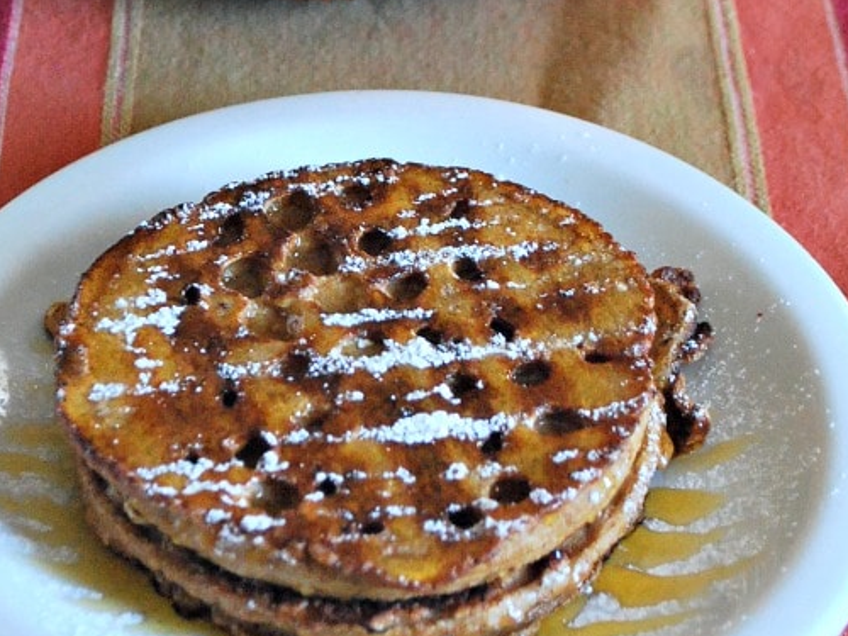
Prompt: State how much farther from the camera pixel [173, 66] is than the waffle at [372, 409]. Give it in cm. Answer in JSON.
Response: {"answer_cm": 13.8}

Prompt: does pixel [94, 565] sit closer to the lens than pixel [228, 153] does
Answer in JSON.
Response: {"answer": true}

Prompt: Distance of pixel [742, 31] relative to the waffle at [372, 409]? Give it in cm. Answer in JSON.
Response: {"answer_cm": 19.0}

